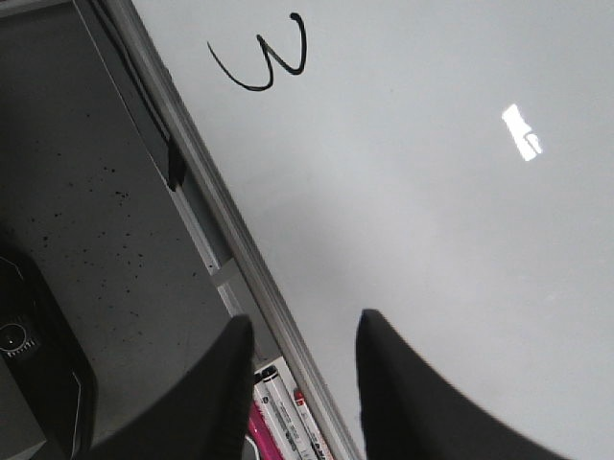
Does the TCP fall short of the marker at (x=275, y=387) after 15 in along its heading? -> No.
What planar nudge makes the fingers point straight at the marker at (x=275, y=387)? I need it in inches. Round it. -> Slide 1 in left and 9 in down.
